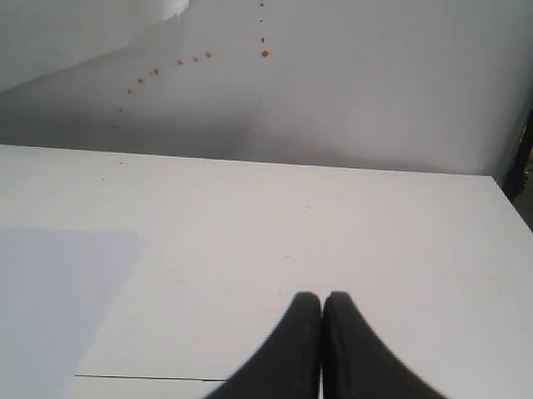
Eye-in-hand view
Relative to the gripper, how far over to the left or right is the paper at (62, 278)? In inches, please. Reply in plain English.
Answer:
Looks like 9.2 inches to the left.
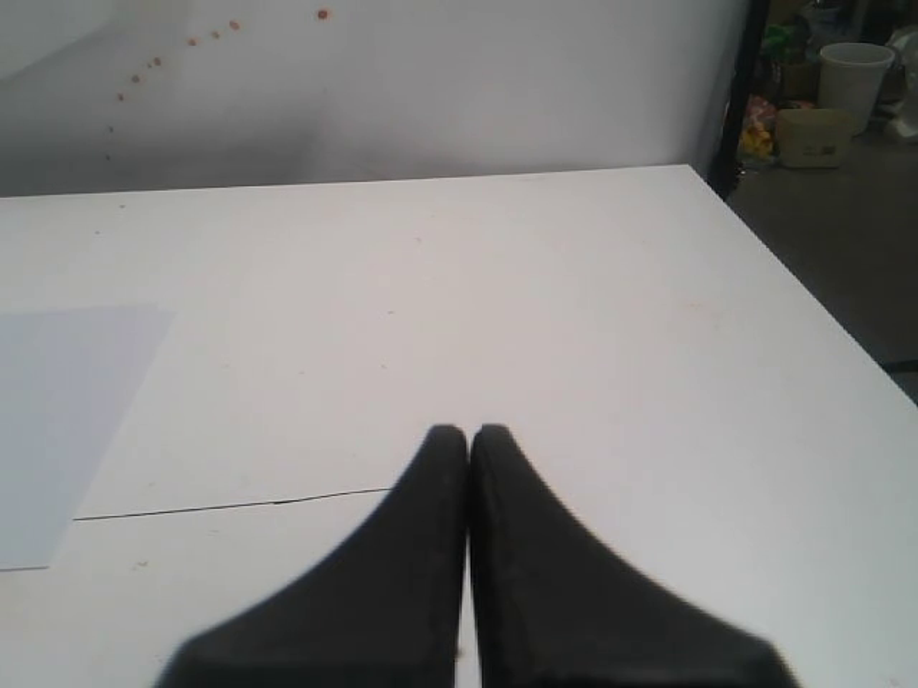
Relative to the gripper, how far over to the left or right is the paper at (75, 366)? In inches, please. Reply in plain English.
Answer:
Looks like 9.3 inches to the left.
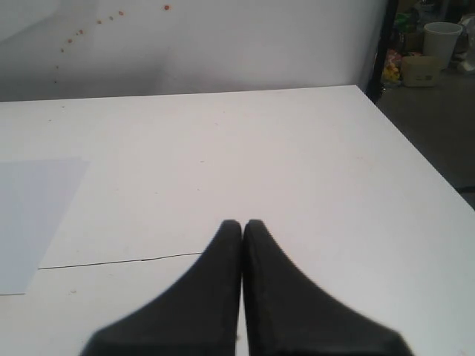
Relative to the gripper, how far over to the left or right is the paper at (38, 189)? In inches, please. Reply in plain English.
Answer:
Looks like 9.3 inches to the left.
